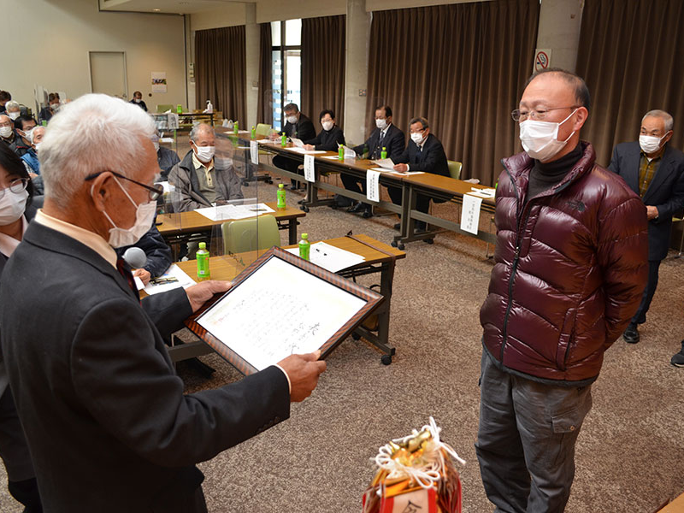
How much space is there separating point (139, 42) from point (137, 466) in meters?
16.6

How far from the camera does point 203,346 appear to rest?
3011 mm

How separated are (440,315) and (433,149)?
267 centimetres

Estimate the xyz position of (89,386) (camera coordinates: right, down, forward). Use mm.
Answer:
(-392, 202, 863)

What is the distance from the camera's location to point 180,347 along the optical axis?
2947mm

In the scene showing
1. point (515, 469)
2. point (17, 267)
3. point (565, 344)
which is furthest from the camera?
point (515, 469)

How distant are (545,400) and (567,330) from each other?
0.24m

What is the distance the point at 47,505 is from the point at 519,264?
1382mm

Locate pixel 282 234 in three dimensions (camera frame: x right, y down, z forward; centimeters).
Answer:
(-67, -25, 630)

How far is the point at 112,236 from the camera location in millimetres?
995

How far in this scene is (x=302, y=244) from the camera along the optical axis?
3.25 m

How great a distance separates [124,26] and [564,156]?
16.1 meters

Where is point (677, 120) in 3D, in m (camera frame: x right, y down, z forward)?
(3.53, -1.44, 5.86)

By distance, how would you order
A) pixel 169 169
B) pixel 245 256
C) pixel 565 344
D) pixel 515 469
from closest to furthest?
pixel 565 344 → pixel 515 469 → pixel 245 256 → pixel 169 169

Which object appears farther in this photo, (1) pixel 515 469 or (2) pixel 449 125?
(2) pixel 449 125

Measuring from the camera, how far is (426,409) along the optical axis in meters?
3.02

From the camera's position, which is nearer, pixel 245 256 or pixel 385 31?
pixel 245 256

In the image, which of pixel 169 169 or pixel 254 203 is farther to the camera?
pixel 169 169

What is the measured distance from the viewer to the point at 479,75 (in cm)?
786

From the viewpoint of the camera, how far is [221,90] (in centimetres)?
1466

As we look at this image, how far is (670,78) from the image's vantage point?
230 inches

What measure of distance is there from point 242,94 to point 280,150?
20.9 ft

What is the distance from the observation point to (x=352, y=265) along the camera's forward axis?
331 cm
